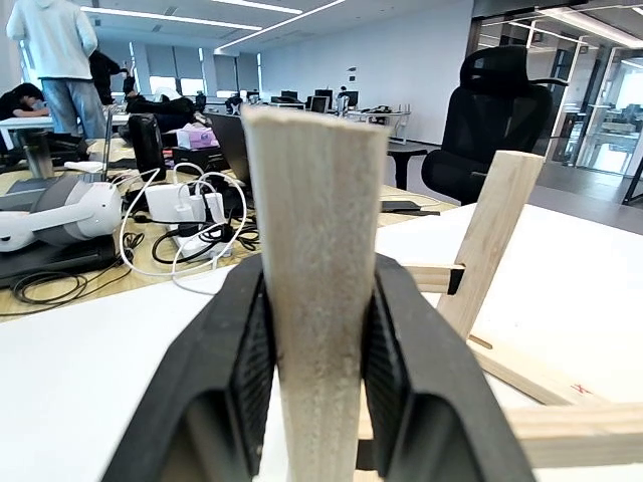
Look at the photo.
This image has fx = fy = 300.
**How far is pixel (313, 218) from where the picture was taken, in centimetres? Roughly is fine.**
6 cm

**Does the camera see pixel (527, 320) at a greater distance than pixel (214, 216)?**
no

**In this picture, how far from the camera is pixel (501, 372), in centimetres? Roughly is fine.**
30 cm

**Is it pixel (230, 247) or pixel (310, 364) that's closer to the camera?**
pixel (310, 364)

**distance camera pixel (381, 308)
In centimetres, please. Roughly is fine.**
7 cm

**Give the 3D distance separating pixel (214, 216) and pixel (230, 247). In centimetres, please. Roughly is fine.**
9 cm

